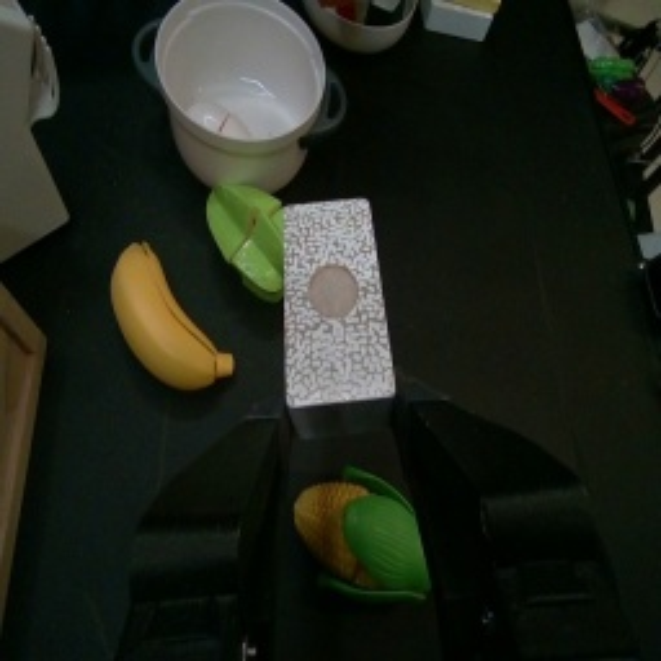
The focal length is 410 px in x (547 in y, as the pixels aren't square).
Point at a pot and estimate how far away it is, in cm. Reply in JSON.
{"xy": [246, 89], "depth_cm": 34.1}
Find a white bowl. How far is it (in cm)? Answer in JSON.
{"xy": [360, 37], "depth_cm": 37.3}
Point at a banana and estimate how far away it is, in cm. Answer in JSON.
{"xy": [161, 336], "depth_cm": 23.0}
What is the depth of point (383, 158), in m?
0.355
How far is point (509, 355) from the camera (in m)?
0.313
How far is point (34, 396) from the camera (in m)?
0.225
